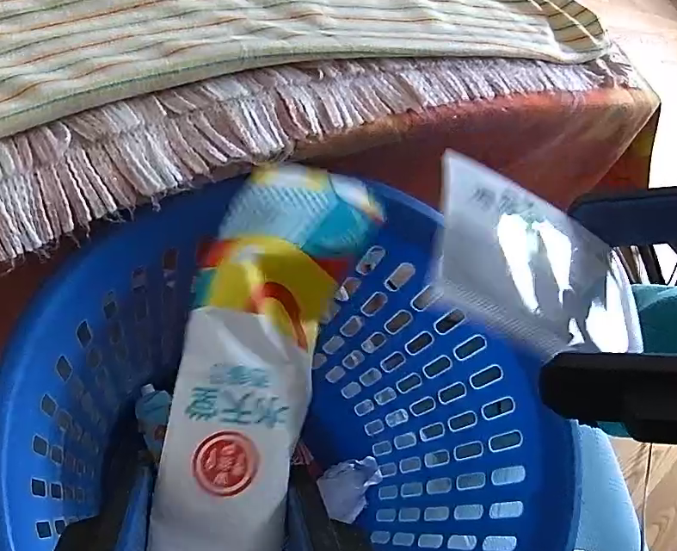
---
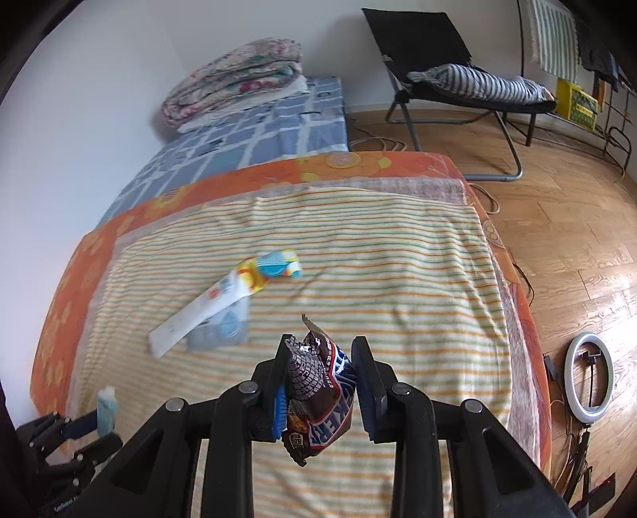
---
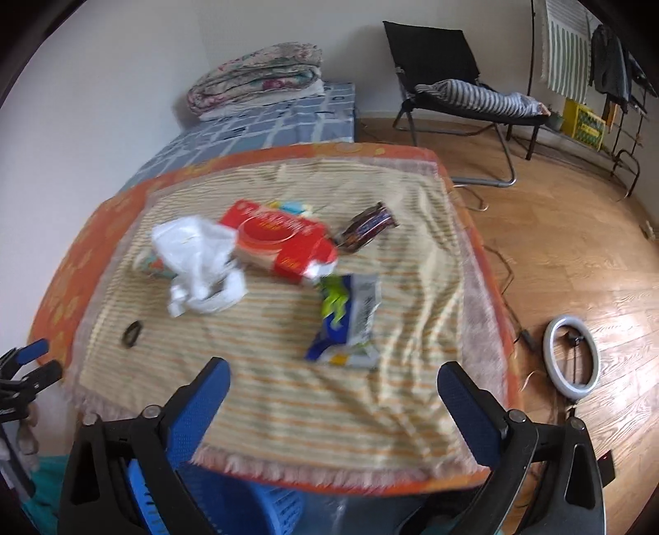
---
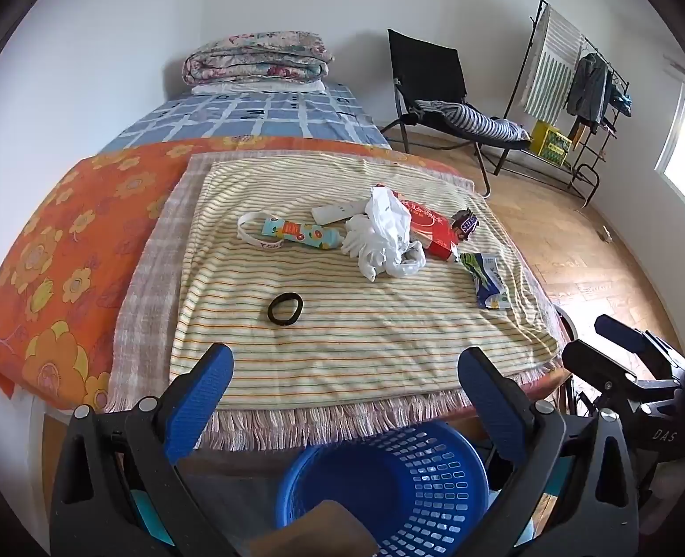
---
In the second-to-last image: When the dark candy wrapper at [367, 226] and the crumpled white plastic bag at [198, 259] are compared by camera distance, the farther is the dark candy wrapper.
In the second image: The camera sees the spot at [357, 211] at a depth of 0.299m.
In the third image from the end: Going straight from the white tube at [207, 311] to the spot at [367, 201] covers 0.235m.
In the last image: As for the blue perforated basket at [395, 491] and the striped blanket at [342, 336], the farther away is the blue perforated basket.
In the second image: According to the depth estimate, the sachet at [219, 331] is 0.233m from the camera.
